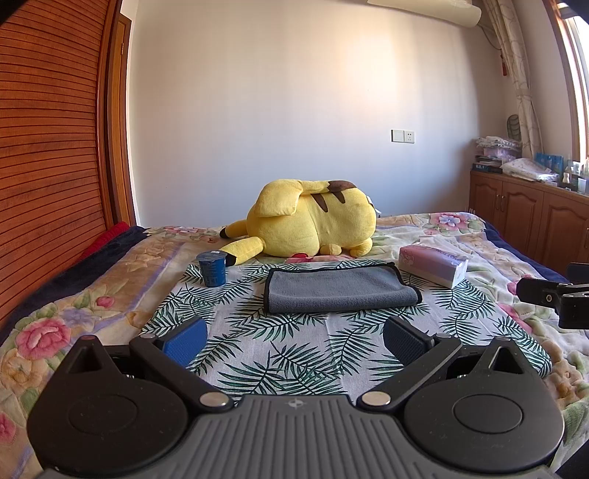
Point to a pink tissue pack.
(434,265)
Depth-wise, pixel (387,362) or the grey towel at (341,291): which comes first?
Pixel (387,362)
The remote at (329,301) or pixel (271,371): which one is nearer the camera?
Not in the image
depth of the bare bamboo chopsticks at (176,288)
Can't see any bare bamboo chopsticks
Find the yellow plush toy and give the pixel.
(313,225)
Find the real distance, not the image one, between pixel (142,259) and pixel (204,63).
1.432 m
